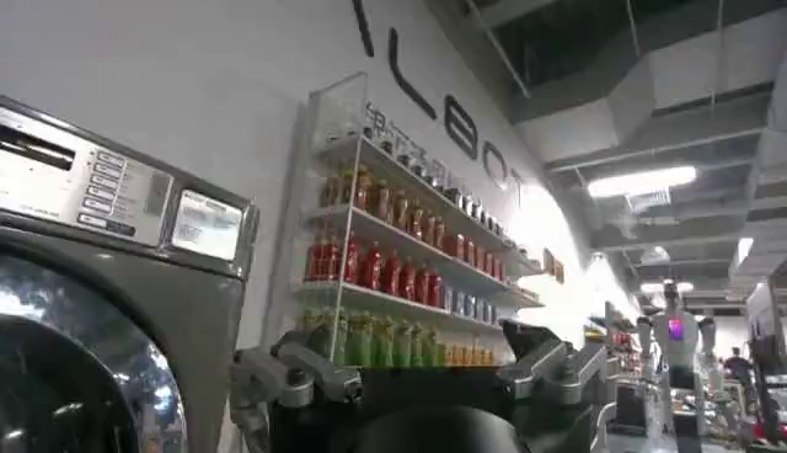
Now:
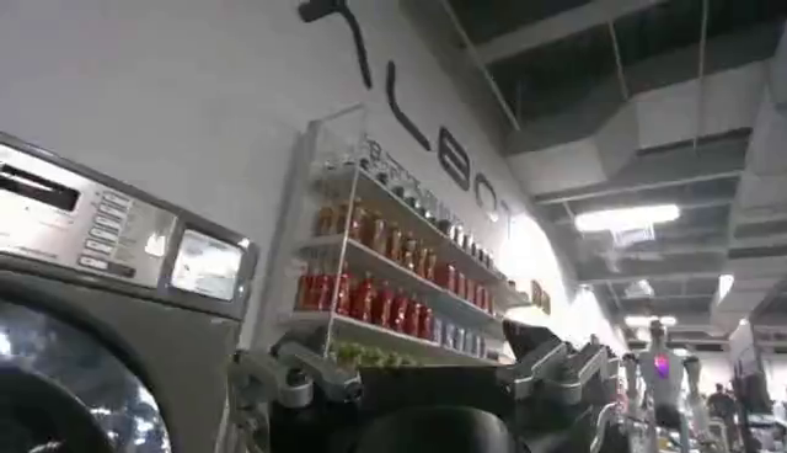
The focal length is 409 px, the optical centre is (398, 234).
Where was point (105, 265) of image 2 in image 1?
[104, 223]
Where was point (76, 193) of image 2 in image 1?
[72, 153]
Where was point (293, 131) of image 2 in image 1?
[295, 102]
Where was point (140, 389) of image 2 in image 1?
[152, 348]
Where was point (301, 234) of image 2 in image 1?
[308, 205]
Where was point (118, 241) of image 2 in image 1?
[116, 200]
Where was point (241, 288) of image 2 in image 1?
[243, 249]
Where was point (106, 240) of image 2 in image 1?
[103, 199]
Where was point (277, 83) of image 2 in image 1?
[276, 54]
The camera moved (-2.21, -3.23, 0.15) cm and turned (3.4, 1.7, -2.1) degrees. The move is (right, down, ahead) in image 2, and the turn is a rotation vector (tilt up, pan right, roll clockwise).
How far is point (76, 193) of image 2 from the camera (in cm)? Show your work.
In image 1: (72, 153)
Lens distortion: small
Corrected for the turn = (72, 153) rotated by (-3.4, -1.7, 2.1) degrees = (58, 164)
Disparity in y = 164 - 193 = -29 px
Pixels from centre = 164 - 234 = -70 px
Depth = (focal length * move down - pixels from centre * move ahead) / disparity = (409 * (-3.23) - (-70) * 0.15) / (-29) = (-1321.07 - (-10.5)) / (-29) = -1310.57 / (-29) = 45.2 cm
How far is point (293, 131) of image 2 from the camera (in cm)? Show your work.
In image 1: (295, 102)
Lens distortion: small
Corrected for the turn = (295, 102) rotated by (-3.4, -1.7, 2.1) degrees = (288, 124)
Disparity in y = 124 - 131 = -7 px, too small to triangulate
Depth by eye: about 193.0 cm
